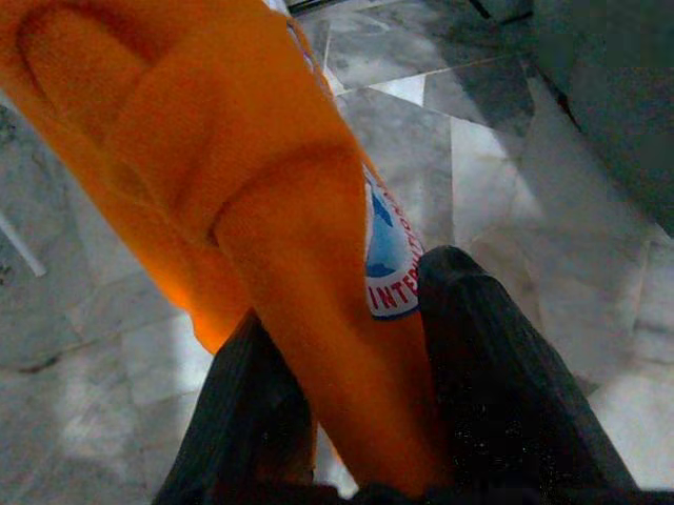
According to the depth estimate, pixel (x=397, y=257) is 0.079 m from the camera.
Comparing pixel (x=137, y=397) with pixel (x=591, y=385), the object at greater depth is pixel (x=137, y=397).
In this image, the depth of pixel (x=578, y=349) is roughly 0.662 m.
